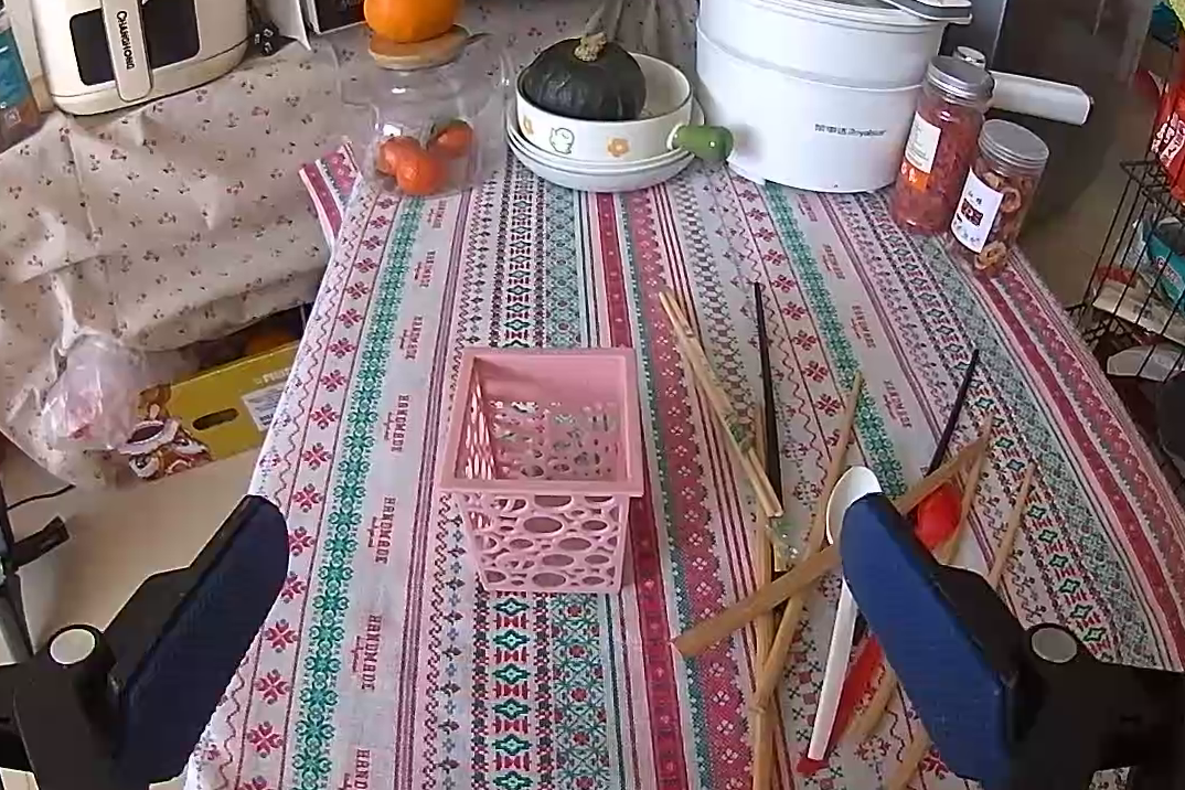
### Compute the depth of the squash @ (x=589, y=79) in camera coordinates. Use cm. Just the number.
52.3

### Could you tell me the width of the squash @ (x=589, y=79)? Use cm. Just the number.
10.2

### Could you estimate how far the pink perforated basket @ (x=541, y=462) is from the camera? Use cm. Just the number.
35.1

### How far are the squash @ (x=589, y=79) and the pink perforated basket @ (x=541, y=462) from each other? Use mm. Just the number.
318

